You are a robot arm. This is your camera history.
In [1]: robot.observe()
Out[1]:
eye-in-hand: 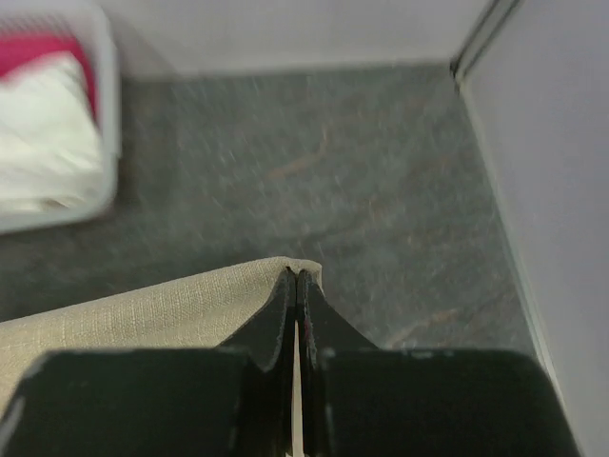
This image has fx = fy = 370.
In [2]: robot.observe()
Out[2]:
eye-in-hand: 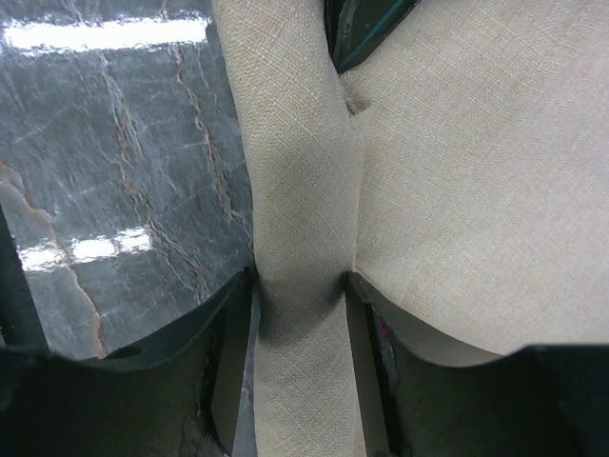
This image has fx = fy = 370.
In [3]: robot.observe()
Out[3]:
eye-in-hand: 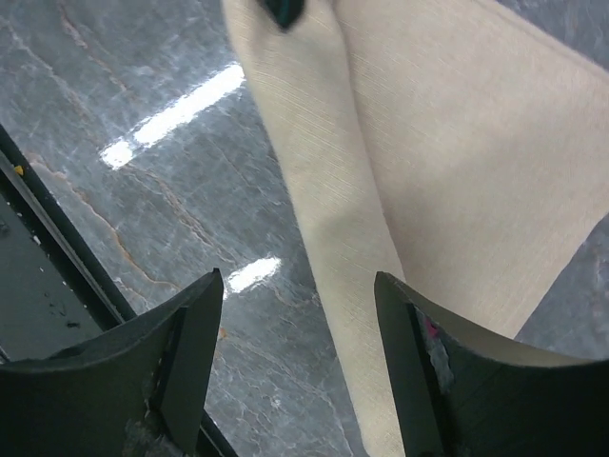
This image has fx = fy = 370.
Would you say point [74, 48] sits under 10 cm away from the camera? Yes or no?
No.
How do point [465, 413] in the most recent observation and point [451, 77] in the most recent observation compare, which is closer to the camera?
point [465, 413] in the most recent observation
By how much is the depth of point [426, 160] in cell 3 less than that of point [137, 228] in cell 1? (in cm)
24.4
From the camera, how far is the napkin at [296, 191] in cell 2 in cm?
12.3
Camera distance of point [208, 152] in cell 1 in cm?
48.4
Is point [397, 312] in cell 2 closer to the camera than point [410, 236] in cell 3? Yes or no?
Yes.
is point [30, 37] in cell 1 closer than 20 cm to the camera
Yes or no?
No.
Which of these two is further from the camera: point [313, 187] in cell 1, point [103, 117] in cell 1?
point [313, 187] in cell 1
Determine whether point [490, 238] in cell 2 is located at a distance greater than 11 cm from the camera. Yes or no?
Yes.
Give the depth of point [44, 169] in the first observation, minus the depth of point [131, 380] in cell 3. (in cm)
29.9
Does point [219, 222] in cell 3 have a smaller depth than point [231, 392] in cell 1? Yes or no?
No.
